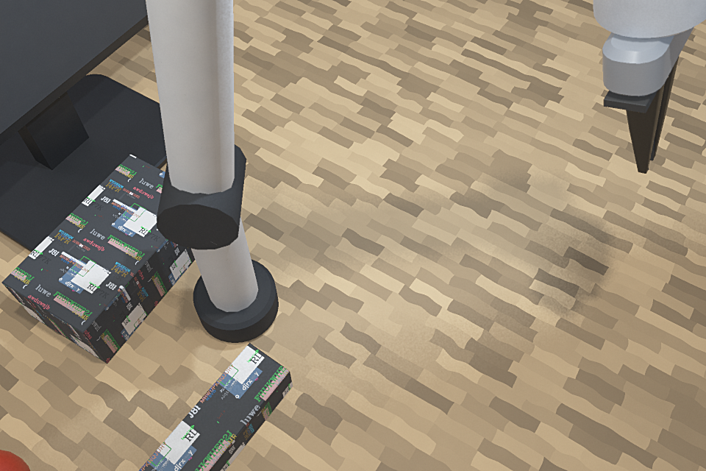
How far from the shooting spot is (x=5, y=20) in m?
0.572

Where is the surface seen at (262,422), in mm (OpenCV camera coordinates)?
(-77, 159, 568)

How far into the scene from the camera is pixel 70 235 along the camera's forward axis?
59.8 centimetres

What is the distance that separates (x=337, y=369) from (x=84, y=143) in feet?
1.257

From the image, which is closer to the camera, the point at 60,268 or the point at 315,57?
the point at 60,268

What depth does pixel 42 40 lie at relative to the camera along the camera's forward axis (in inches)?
24.17

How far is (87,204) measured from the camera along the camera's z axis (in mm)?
618

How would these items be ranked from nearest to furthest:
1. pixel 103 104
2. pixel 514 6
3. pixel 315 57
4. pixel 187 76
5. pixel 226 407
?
1. pixel 187 76
2. pixel 226 407
3. pixel 103 104
4. pixel 315 57
5. pixel 514 6

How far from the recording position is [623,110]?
77.2 centimetres

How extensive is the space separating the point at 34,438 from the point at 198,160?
31.6 centimetres

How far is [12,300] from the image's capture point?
0.637 meters

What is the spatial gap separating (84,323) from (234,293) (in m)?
0.125

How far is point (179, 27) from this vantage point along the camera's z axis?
1.089 feet

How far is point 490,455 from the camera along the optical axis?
55.6 centimetres

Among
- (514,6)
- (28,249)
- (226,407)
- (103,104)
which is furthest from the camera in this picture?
(514,6)

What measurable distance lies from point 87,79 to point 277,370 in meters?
0.451

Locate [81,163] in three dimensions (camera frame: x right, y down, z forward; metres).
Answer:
(-0.292, -0.077, 0.717)

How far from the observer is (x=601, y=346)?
0.610 metres

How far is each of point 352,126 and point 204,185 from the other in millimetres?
346

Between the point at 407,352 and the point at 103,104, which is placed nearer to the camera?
the point at 407,352

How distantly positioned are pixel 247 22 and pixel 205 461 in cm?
56.5

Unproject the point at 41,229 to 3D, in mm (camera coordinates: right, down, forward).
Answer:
(-313, -6, 670)
